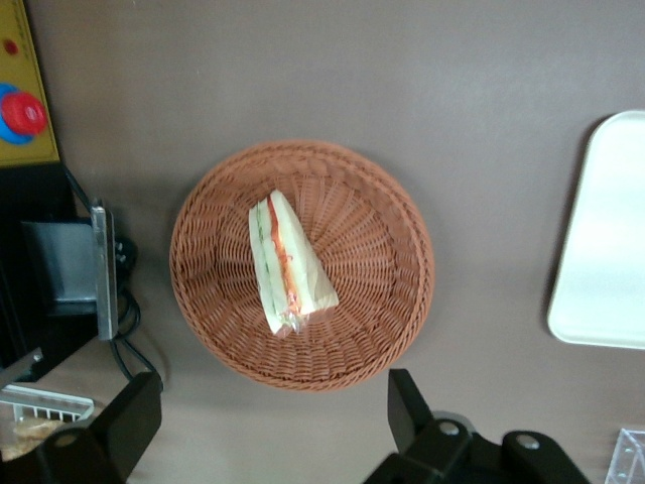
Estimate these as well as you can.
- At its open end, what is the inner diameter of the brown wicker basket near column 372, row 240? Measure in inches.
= 10.7
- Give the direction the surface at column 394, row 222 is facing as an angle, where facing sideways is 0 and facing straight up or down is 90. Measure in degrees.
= 27
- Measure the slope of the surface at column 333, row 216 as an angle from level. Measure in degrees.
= 4
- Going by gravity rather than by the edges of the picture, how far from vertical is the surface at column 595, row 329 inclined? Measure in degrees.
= 87
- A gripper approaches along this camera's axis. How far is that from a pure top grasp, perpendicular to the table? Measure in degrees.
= 17
